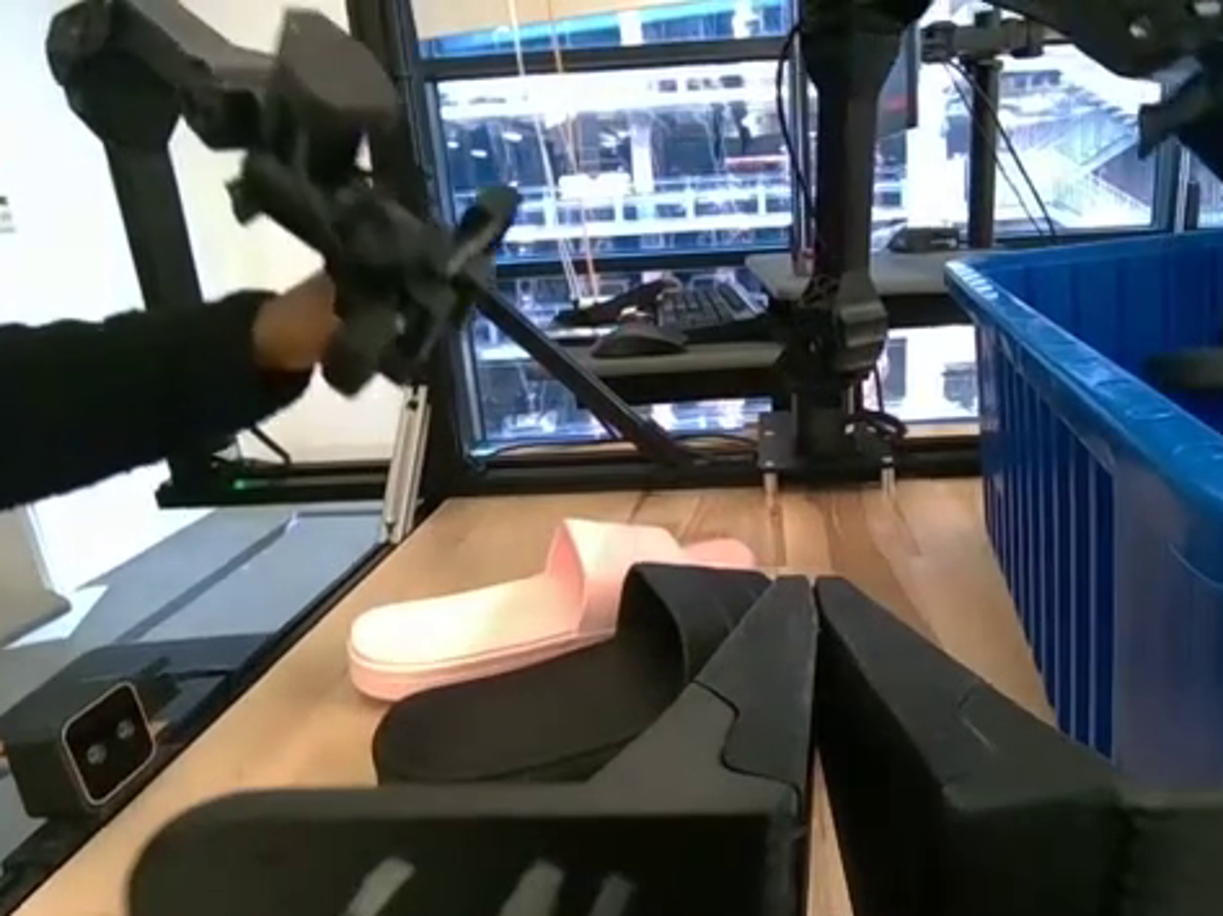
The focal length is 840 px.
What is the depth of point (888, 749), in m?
0.070
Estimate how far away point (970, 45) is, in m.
1.414
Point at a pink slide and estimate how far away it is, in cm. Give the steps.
Location: (433, 643)
Endpoints: (354, 685), (672, 541)
Size in pixels = √((672 − 354)² + (685 − 541)²) = 349 px
Actual size ≈ 20.0 cm
Depth = focal length × actual size / size in pixels = 840 × 20.0 / 349 = 48.1 cm
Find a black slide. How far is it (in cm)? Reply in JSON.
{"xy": [531, 725], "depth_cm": 39.1}
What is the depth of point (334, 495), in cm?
80.0
